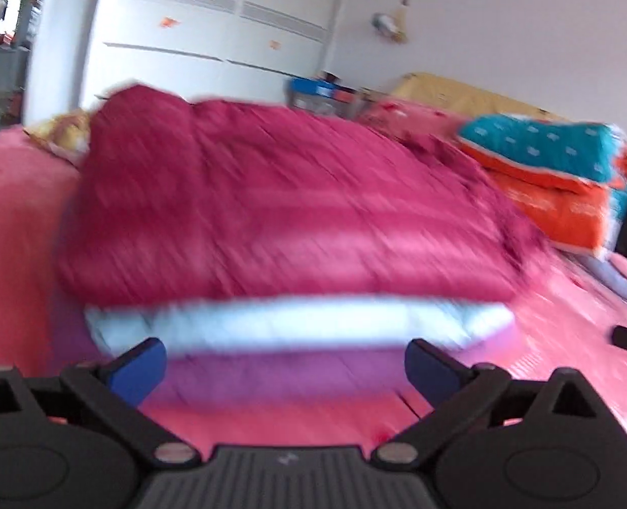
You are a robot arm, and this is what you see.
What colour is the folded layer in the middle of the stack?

Pale light blue

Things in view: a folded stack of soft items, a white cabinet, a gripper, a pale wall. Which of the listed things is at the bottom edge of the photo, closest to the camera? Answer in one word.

Gripper

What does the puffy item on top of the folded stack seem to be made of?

It seems to be made of a shiny, padded synthetic fabric.

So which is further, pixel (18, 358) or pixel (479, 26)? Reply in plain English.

I'd go with pixel (479, 26).

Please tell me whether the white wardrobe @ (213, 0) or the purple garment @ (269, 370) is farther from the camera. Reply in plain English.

The white wardrobe is further.

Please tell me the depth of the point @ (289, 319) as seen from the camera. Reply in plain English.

24.3 cm or so.

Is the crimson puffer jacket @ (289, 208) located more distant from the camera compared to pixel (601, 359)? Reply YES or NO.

NO

